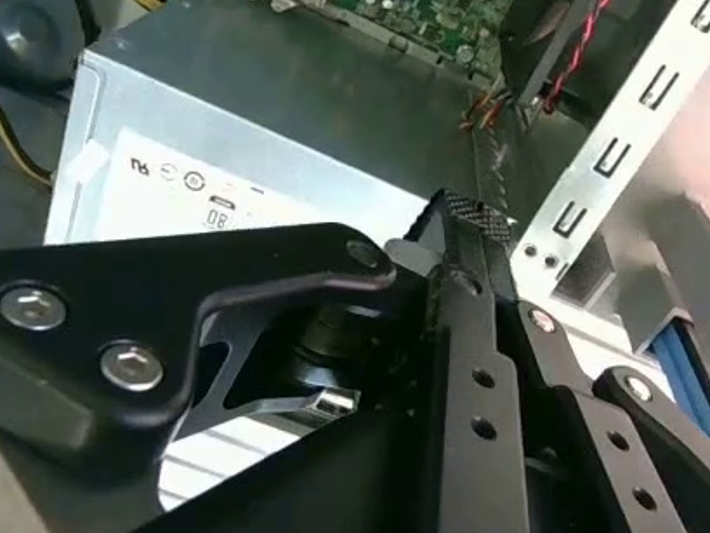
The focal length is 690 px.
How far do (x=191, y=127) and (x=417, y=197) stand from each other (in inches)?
2.80

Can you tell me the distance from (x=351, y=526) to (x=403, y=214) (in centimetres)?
15.2

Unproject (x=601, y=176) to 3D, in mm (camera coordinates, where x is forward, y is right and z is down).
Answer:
(188, 69, -25)

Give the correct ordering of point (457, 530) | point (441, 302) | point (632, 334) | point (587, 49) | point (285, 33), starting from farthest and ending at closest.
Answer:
point (632, 334), point (285, 33), point (587, 49), point (441, 302), point (457, 530)

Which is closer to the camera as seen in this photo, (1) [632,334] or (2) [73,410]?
(2) [73,410]

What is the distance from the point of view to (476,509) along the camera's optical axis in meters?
0.072

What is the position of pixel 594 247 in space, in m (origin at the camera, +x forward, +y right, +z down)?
(0.370, 0.132, -0.010)

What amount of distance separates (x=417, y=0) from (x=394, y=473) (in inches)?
10.86

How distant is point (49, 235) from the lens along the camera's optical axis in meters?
0.237

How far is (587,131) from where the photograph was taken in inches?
7.33

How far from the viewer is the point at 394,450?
0.287 ft

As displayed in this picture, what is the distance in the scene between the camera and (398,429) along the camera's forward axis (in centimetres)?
9.2

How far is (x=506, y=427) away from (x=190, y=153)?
0.512 ft

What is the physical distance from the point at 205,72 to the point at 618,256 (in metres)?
0.263

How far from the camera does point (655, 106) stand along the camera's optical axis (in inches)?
6.90

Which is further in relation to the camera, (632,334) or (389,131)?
(632,334)

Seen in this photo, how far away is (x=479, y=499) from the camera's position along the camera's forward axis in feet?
0.240

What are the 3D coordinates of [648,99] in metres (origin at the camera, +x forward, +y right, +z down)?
(0.175, 0.077, -0.044)

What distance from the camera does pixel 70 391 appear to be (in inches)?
2.77

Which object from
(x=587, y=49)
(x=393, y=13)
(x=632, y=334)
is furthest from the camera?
(x=632, y=334)

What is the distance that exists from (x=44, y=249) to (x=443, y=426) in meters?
0.053

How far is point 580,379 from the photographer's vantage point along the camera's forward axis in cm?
11.4
